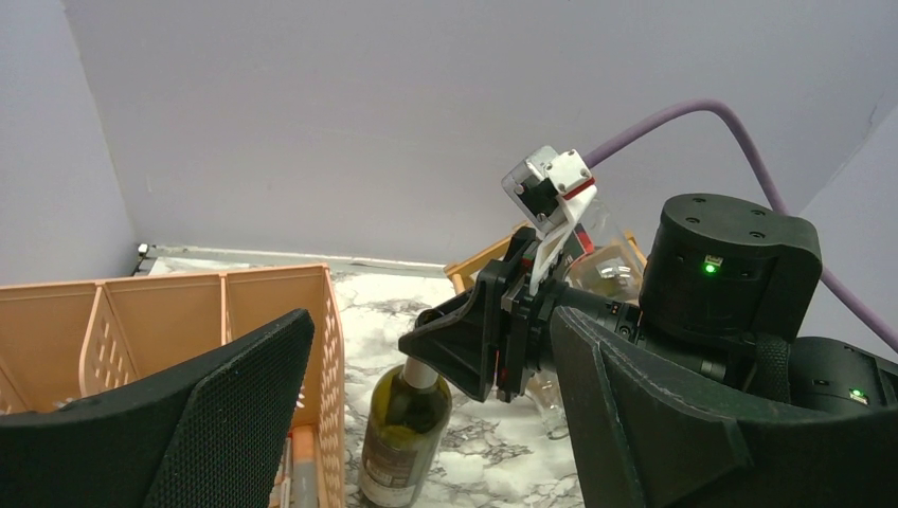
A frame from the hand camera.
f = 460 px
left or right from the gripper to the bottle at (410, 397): left
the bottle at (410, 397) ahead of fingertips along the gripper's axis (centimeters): 8
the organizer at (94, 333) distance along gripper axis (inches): 3
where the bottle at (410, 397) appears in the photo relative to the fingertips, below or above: below
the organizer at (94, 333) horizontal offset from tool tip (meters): left: 0.23
